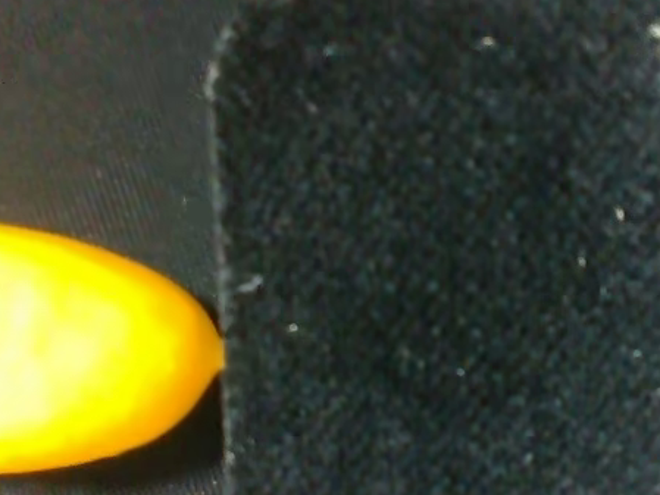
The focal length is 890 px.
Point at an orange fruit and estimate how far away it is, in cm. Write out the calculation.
Pixel: (97, 354)
Edge pixels: (99, 248), (99, 459)
Apparent size = 459 − 248 = 211 px
True size ≈ 4.8 cm
Depth = focal length × true size / apparent size = 890 × 4.8 / 211 = 20.2 cm
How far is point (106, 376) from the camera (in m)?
0.20
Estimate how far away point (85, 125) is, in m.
0.24
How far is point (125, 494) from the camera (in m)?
0.24
